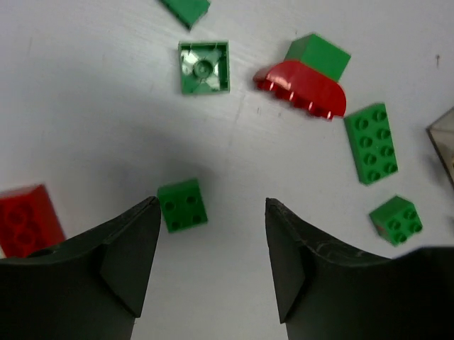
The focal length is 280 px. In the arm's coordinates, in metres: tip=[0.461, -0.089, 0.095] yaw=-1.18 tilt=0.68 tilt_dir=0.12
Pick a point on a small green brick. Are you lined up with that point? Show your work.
Small green brick: at (180, 198)
Where the gripper would land if it went straight down: (194, 169)
Offset right in the image ≈ -0.014 m
Offset up in the image ≈ -0.014 m
Image right, in the arm's axes = (cos(yaw), sin(yaw)) = (cos(-1.18), sin(-1.18)) = (0.381, -0.925)
Image up, in the arm's axes = (-sin(yaw), cos(yaw)) = (0.925, 0.381)
Move = offset right · image right + offset up · image up = -0.014 · (0.381, -0.925) + (-0.014) · (0.925, 0.381) = (-0.018, 0.008) m
New position = tip + move = (0.461, -0.089) + (-0.018, 0.008) = (0.443, -0.081) m
Length of the move = √((-0.018)² + 0.008²) = 0.01970 m
Lined up (within 0.02 m)? 0.01970 < 0.02, so yes
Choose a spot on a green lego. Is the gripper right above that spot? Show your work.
Green lego: at (367, 125)
Where the gripper would land if it went straight down: (194, 169)
Offset right in the image ≈ 0.146 m
Offset up in the image ≈ 0.035 m
Image right, in the arm's axes = (cos(yaw), sin(yaw)) = (cos(-1.18), sin(-1.18)) = (0.381, -0.925)
Image up, in the arm's axes = (-sin(yaw), cos(yaw)) = (0.925, 0.381)
Move = offset right · image right + offset up · image up = 0.146 · (0.381, -0.925) + 0.035 · (0.925, 0.381) = (0.088, -0.122) m
New position = tip + move = (0.461, -0.089) + (0.088, -0.122) = (0.549, -0.211) m
Length of the move = √(0.088² + (-0.122)²) = 0.150 m
Lined up (within 0.02 m)? 0.150 ≥ 0.02, so no
